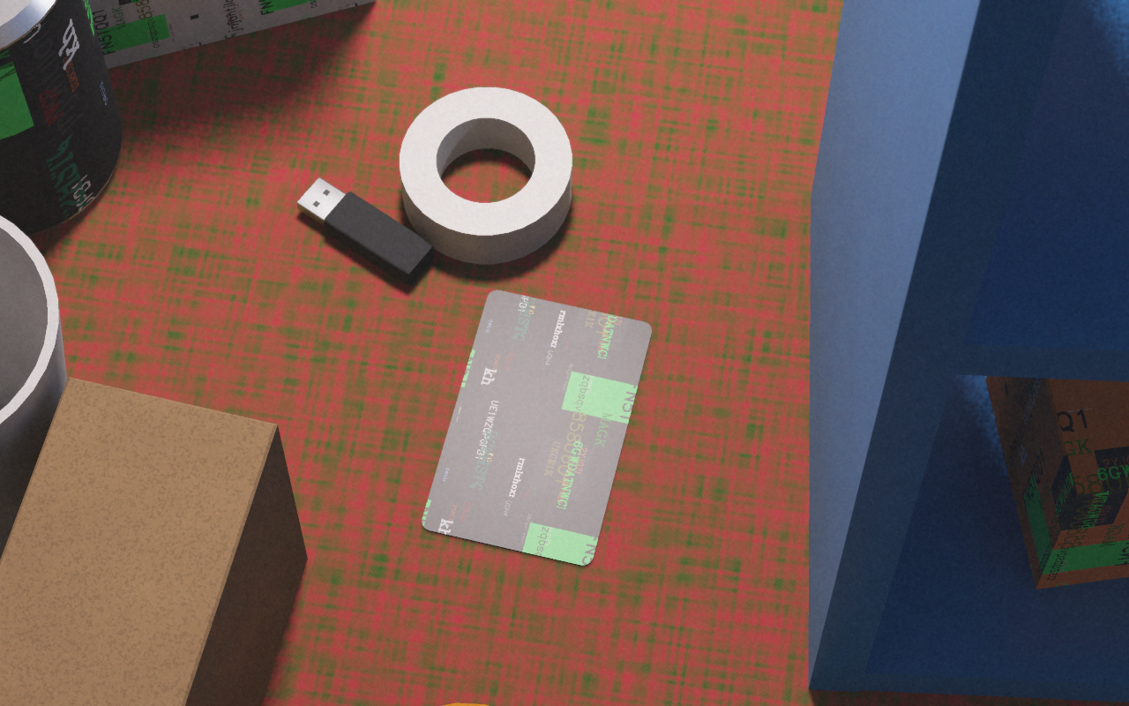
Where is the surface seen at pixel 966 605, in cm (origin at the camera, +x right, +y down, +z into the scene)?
(11.9, 7.5, 77.5)

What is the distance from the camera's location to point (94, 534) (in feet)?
2.284

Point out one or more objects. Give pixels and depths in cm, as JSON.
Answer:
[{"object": "card", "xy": [538, 428], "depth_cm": 81.6}]

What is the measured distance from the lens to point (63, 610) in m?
0.686

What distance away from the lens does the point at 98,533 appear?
2.284 feet

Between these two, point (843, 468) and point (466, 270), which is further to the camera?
point (466, 270)

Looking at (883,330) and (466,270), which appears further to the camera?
(466,270)

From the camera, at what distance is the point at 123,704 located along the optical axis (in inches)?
26.56

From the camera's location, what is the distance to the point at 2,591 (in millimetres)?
689

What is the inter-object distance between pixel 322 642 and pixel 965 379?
0.213 metres

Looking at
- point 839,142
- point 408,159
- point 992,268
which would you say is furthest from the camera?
point 408,159

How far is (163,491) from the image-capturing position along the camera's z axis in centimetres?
70.2

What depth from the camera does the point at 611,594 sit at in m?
0.792

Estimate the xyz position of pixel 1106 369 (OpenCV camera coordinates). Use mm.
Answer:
(121, 4, 585)

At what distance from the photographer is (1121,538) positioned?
749 millimetres

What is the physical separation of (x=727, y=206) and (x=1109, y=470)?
0.184 m

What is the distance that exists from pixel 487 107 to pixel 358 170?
4.8cm

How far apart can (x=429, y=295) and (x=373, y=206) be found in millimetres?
34
